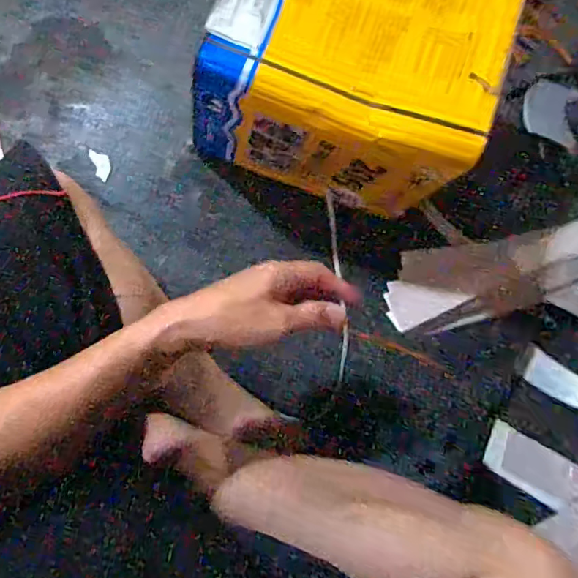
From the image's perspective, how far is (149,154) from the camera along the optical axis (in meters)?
0.628

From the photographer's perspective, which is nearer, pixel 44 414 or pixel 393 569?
pixel 44 414

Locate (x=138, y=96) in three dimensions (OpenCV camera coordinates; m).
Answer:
(-0.201, -0.259, 0.638)

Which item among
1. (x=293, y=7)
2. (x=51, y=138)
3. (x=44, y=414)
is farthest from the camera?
(x=51, y=138)

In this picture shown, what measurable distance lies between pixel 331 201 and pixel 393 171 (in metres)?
0.079

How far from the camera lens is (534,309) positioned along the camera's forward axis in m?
0.690

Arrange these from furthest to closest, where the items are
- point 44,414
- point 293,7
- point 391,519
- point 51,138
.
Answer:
point 51,138
point 391,519
point 293,7
point 44,414

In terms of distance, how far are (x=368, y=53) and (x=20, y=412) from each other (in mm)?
412

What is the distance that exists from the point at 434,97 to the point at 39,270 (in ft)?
1.272

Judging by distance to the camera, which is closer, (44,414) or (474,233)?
(44,414)

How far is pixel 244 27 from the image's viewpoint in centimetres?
42.6

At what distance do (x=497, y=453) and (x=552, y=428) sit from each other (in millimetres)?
66

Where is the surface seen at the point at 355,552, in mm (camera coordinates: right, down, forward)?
(46, 209, 494)

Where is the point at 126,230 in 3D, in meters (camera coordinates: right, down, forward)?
(-0.206, -0.074, 0.623)

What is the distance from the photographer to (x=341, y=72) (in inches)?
18.09

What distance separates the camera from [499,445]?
2.249 feet

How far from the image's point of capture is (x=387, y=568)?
48.4cm

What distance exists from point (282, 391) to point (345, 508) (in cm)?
13.9

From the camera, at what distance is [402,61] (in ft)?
1.508

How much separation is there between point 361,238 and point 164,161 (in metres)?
0.261

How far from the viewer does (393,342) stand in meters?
0.646

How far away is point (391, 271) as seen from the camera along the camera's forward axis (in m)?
0.660

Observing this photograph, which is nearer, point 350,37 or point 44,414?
point 44,414
